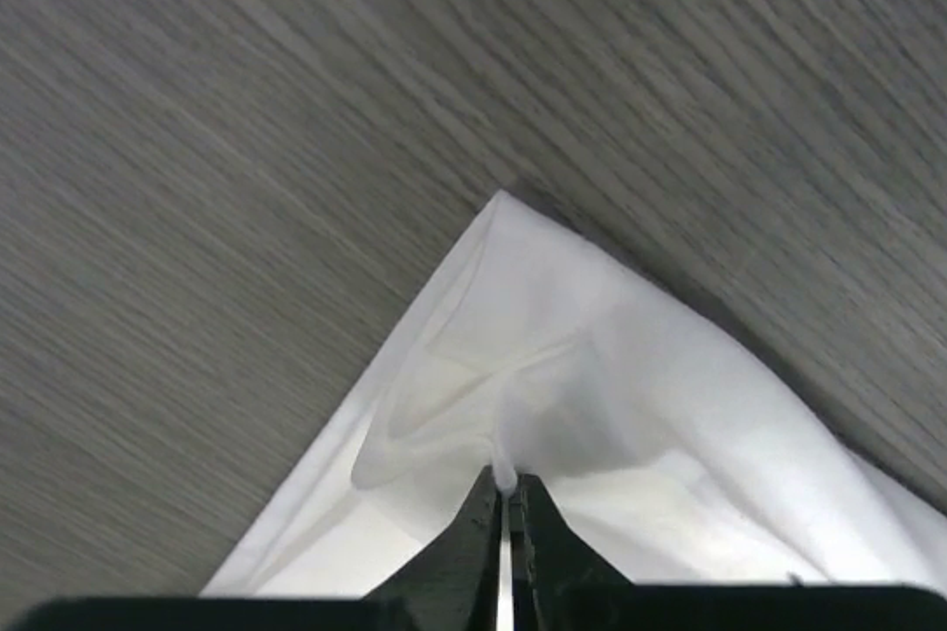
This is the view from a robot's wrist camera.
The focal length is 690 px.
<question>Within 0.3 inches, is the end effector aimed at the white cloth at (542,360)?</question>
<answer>nope</answer>
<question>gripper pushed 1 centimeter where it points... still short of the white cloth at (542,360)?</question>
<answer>yep</answer>
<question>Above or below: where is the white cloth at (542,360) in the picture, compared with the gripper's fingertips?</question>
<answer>above</answer>
